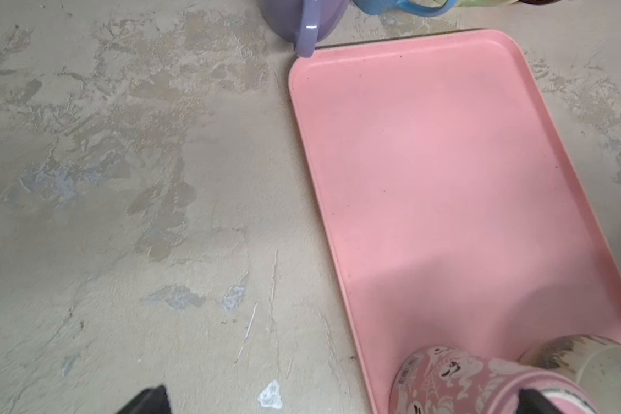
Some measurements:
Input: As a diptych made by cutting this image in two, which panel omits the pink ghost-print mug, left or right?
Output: left
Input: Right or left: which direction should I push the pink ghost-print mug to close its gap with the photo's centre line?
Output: left
